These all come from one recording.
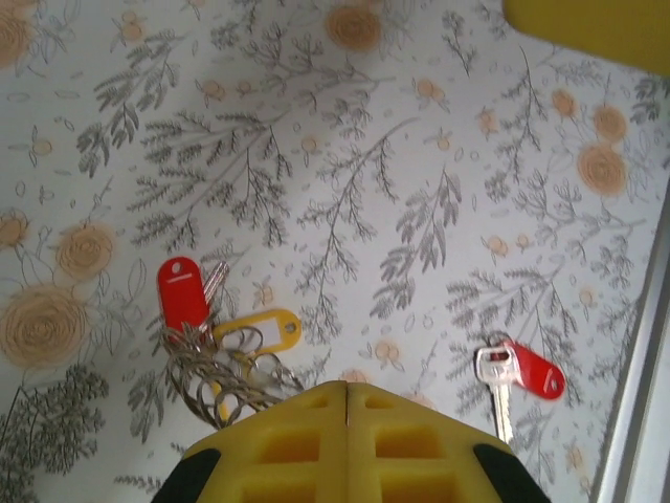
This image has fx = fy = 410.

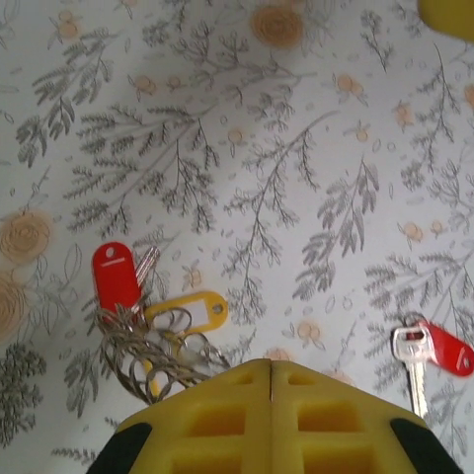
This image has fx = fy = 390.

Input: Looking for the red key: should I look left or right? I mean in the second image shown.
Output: Left.
